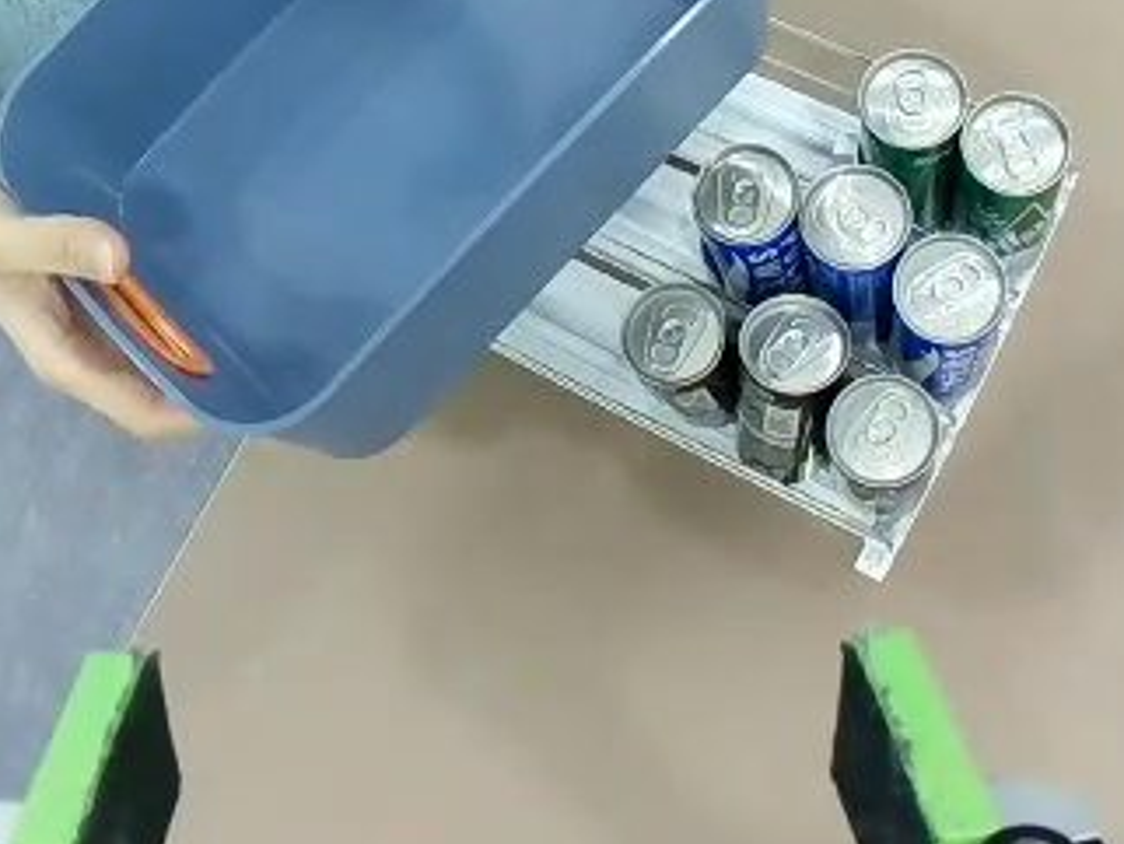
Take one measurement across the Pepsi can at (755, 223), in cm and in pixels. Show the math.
True size ≈ 4.6 cm
Endpoints: (699, 228), (797, 220)
Size in the image = √((797 − 699)² + (228 − 220)²) = 98 px
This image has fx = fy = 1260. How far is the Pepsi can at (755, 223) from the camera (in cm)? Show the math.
Distance from the camera = focal length × true size / size in the image = 1260 × 4.6 / 98 = 59.1 cm
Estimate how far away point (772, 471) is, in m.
0.630
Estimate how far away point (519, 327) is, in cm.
74.0
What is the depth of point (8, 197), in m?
0.532
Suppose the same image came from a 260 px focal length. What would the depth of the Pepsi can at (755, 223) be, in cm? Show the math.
Distance from the camera = focal length × true size / size in the image = 260 × 4.6 / 98 = 12.2 cm
